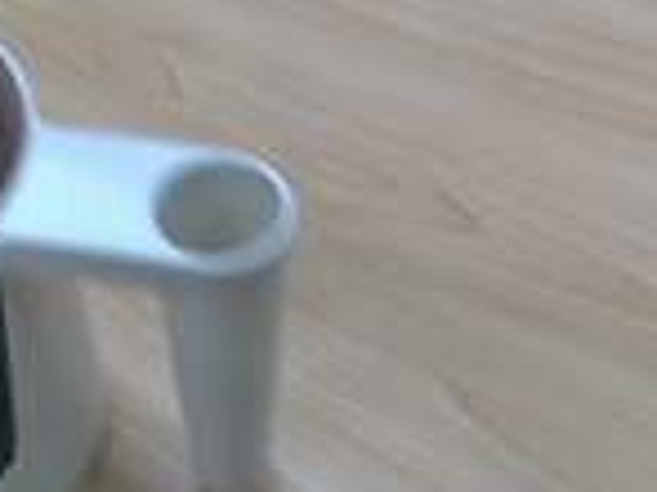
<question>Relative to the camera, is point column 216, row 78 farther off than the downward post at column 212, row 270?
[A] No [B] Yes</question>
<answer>B</answer>
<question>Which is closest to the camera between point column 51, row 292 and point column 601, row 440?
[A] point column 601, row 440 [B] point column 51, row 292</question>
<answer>B</answer>
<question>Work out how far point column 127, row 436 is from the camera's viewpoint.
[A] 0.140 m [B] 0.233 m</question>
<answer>B</answer>
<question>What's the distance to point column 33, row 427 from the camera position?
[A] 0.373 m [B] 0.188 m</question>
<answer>B</answer>
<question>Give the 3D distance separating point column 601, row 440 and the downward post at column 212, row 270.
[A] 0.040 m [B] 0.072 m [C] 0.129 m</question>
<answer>C</answer>
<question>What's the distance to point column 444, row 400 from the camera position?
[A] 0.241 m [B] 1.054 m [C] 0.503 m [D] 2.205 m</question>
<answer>A</answer>
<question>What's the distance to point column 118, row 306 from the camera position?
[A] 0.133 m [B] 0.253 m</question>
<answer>B</answer>
